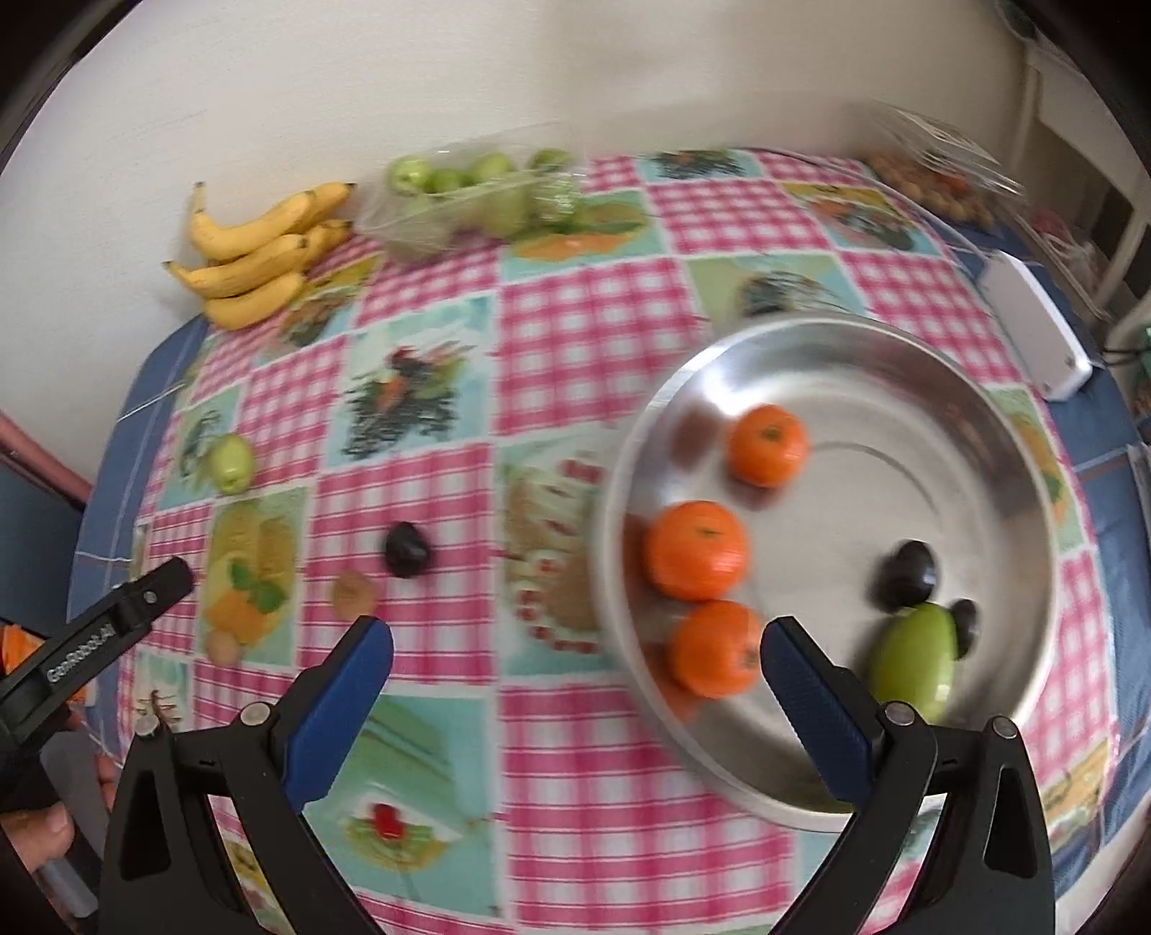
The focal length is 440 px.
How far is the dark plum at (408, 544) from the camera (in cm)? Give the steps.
True size ≈ 2.7 cm
Edge pixels: (408, 522), (408, 579)
Size in pixels = 579 - 522 = 57 px
Distance = focal length * true size / size in pixels = 440 * 2.7 / 57 = 20.8 cm
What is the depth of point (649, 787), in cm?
15.2
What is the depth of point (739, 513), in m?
0.191
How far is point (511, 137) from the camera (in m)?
0.312
